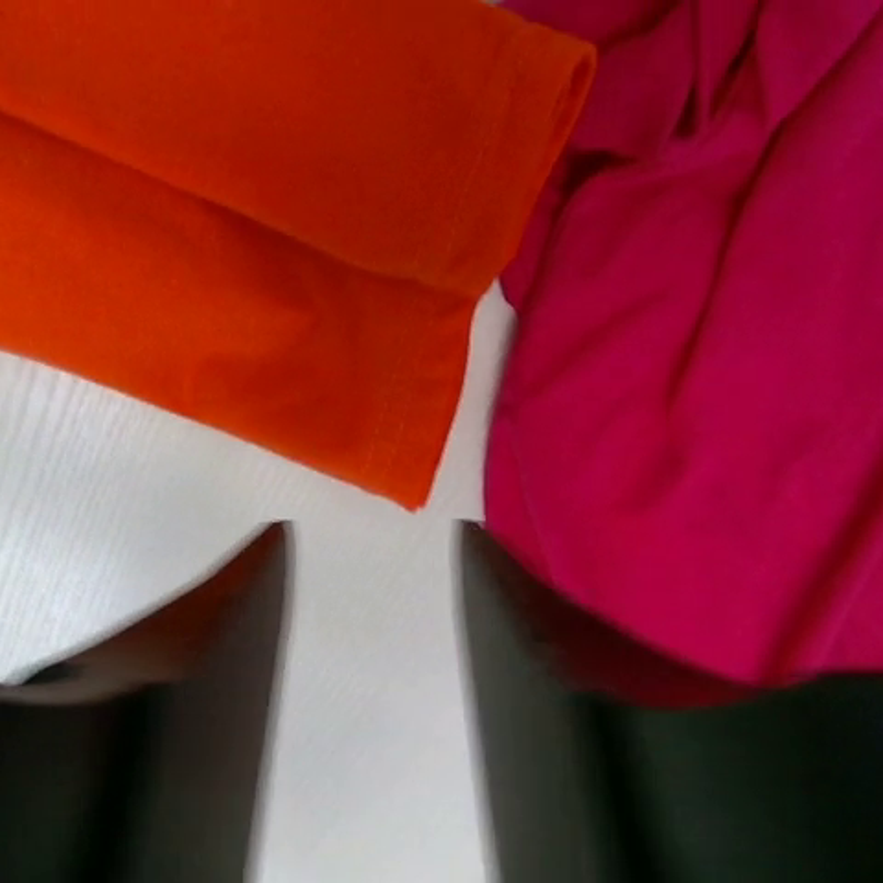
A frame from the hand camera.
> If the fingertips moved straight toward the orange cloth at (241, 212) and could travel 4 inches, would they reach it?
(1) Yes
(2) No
1
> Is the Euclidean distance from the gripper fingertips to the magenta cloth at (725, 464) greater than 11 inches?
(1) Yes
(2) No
2
